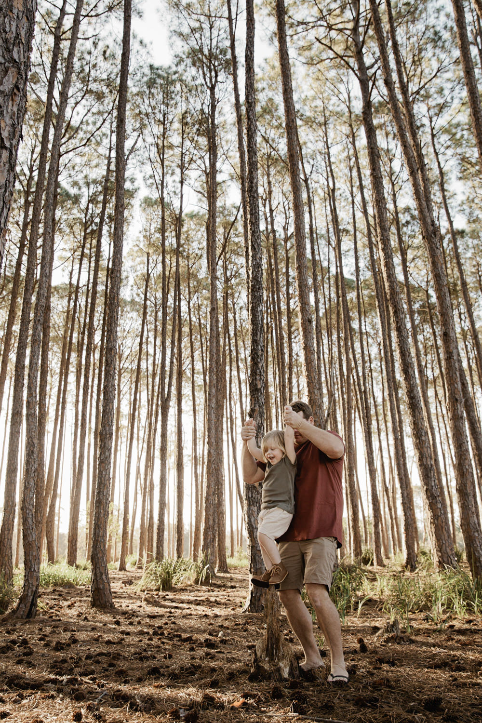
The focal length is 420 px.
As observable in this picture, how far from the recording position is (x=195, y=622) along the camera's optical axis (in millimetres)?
4699

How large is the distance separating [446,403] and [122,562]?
9.92 meters

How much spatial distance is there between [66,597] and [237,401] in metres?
11.2

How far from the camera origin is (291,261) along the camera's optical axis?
1569cm

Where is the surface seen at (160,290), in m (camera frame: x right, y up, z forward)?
(-2.92, 2.59, 15.45)

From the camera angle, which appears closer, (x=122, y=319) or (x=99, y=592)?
(x=99, y=592)

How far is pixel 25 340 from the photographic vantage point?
664cm

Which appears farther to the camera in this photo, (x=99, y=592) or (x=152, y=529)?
(x=152, y=529)

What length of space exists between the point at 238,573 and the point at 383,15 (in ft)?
45.5

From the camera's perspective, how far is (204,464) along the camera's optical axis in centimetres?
1728

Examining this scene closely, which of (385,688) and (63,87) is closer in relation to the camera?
(385,688)

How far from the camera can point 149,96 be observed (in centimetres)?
1142

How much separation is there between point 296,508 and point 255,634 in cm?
223

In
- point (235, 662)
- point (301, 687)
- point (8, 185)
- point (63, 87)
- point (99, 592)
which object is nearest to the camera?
point (8, 185)

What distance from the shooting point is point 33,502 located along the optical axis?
5.05m

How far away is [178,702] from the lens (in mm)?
2154

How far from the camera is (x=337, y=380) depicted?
1576cm

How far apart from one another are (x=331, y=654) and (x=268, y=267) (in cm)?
1163

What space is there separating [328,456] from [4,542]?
6.78 meters

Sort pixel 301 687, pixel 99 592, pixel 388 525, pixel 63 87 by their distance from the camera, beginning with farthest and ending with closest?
pixel 388 525, pixel 63 87, pixel 99 592, pixel 301 687

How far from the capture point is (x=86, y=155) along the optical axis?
1151cm

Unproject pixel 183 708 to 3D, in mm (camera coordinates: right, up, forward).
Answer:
(-280, -1688, 2066)

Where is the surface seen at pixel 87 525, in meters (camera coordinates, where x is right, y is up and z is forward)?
(-6.33, -6.74, 17.50)
